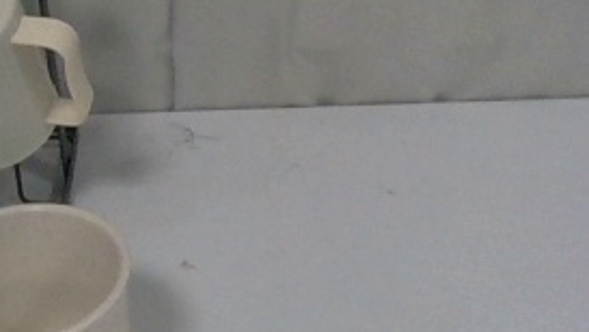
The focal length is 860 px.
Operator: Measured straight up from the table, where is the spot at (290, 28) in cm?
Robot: around 7.6 centimeters
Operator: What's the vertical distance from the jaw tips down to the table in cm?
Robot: around 26.4 centimeters
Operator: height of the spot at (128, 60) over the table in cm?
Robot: around 5.3 centimeters
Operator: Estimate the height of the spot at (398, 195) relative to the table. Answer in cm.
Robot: around 0.0 centimeters
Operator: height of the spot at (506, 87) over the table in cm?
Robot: around 1.5 centimeters
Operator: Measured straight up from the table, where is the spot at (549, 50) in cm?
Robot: around 4.9 centimeters
